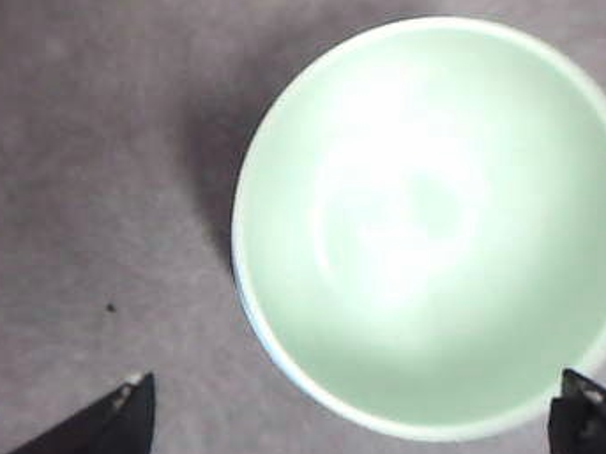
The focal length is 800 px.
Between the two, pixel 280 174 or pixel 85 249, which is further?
pixel 85 249

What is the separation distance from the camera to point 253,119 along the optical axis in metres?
0.348

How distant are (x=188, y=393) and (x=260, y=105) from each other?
0.411 feet

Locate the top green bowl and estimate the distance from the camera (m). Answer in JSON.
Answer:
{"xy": [440, 228], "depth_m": 0.343}

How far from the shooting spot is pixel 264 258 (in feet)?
0.970

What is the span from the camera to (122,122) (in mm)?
338

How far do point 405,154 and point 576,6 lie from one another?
4.81 inches

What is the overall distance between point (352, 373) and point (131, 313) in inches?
3.71

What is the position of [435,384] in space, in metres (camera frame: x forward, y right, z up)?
(0.303, 0.051, -0.060)

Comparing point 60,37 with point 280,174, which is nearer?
point 280,174

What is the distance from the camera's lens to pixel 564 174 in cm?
31.2

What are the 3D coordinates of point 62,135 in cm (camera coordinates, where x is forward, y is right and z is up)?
(33.4, -9.7, 3.7)

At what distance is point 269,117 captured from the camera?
0.942ft

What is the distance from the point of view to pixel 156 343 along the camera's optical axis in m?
0.327

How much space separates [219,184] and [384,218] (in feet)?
0.233

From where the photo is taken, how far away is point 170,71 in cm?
34.5

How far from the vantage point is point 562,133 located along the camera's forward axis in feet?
1.016
